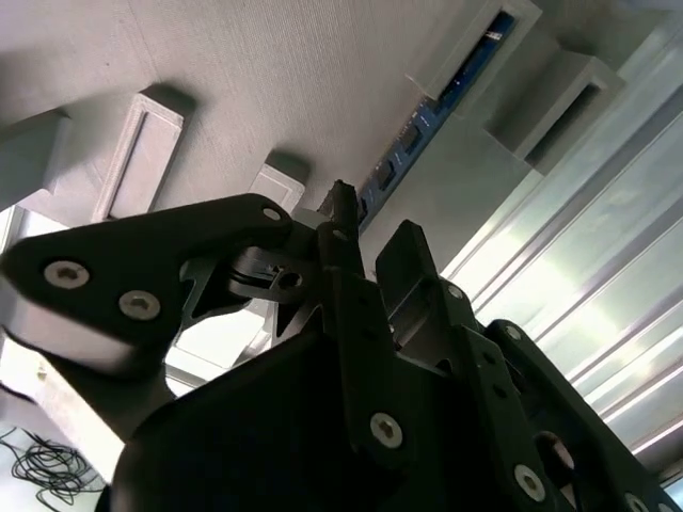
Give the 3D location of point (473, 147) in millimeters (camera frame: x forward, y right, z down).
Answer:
(159, 50, -40)

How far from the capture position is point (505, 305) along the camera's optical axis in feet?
0.675

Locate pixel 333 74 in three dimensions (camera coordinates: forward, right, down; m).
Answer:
(0.145, -0.002, -0.062)

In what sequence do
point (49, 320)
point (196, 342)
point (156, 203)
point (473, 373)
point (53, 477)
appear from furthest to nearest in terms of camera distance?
point (53, 477), point (196, 342), point (156, 203), point (473, 373), point (49, 320)

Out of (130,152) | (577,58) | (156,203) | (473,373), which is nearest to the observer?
(473,373)

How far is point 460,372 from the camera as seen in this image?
9.1 cm

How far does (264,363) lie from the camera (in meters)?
0.076

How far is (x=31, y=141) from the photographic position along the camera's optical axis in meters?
0.142

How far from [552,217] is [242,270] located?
0.454 feet

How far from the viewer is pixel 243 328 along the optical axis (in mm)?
215

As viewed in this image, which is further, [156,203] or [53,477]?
[53,477]

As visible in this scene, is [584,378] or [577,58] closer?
[577,58]

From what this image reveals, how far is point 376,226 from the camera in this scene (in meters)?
0.176

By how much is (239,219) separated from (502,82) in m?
0.105

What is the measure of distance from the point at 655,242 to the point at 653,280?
0.071 ft

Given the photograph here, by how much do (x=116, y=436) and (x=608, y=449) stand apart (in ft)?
0.314

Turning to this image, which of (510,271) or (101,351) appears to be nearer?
(101,351)

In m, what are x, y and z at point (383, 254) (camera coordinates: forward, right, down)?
(0.156, 0.016, 0.001)

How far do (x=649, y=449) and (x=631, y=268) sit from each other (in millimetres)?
145

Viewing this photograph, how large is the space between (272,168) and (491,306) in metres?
0.126

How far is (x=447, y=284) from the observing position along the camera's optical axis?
123 mm

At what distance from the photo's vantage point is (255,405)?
6.7cm

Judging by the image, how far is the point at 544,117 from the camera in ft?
0.436
